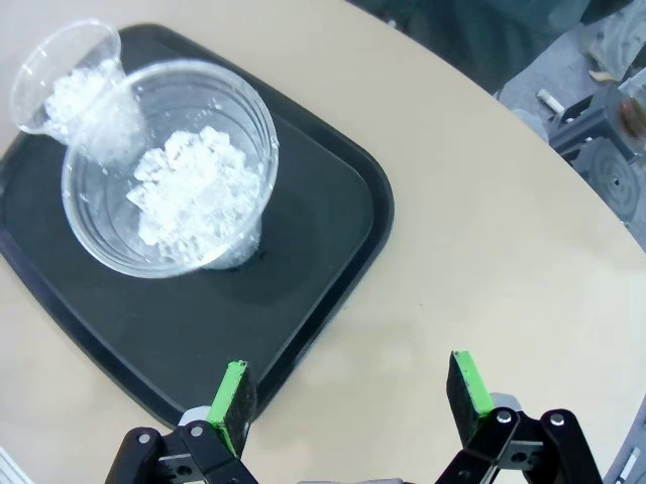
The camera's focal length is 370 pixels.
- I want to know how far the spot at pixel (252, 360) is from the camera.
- 25.8 centimetres
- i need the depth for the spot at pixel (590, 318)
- 28.8 centimetres
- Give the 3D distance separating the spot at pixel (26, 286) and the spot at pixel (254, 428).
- 22.9 centimetres
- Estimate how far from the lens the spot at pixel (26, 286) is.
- 23.5 centimetres
